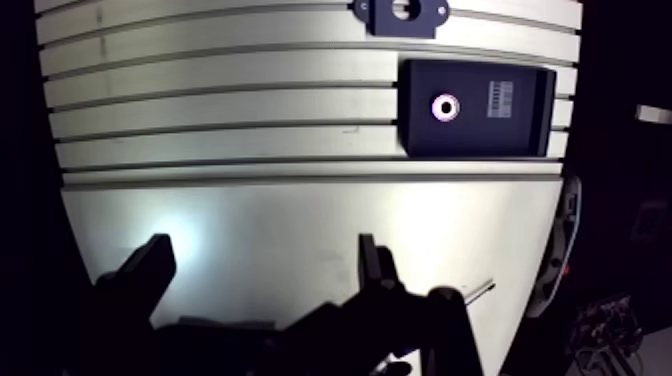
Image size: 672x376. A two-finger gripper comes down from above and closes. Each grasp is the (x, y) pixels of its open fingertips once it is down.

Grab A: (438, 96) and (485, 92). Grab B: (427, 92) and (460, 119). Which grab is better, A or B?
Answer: B

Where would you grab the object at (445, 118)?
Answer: [[432, 125], [455, 88]]

